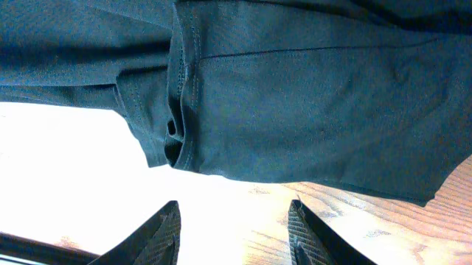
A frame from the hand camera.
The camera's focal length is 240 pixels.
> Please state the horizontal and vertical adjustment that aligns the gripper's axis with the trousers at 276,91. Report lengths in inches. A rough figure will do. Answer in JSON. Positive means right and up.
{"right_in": 1, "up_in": 1}
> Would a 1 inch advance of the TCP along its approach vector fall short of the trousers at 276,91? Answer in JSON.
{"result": true}
